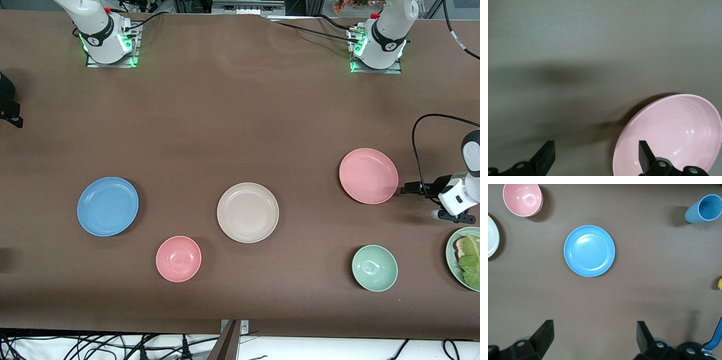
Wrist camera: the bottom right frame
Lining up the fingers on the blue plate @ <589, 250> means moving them 5 cm left and 10 cm up.
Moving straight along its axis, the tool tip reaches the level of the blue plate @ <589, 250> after 41 cm.
